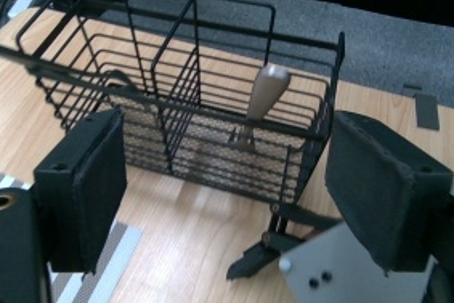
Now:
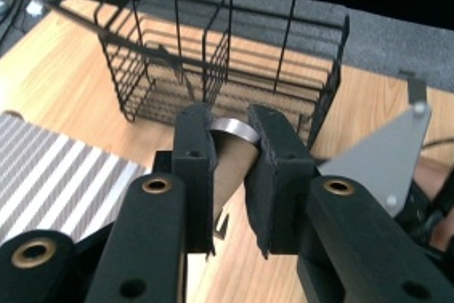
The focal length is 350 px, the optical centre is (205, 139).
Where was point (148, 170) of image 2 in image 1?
hidden
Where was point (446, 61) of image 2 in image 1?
[448, 59]
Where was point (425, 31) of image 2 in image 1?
[425, 27]
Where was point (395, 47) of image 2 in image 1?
[394, 45]
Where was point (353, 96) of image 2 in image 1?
hidden
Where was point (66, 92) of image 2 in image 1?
[16, 121]
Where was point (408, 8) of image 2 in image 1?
[407, 4]
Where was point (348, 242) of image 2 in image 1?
on the gripper
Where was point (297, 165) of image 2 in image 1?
on the gripper
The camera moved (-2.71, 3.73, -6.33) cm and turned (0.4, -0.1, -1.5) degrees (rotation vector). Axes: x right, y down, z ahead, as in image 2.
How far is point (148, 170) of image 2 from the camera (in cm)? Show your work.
Match in image 1: hidden, so can't triangulate
Depth ≈ 36.6 cm
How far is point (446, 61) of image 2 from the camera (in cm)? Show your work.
Match in image 1: (448, 59)
Lens distortion: small
Corrected for the turn = (448, 59) rotated by (-0.4, 0.1, 1.5) degrees = (451, 68)
Disparity in y = 68 − 61 = 7 px, too small to triangulate
Depth ≈ 134.3 cm
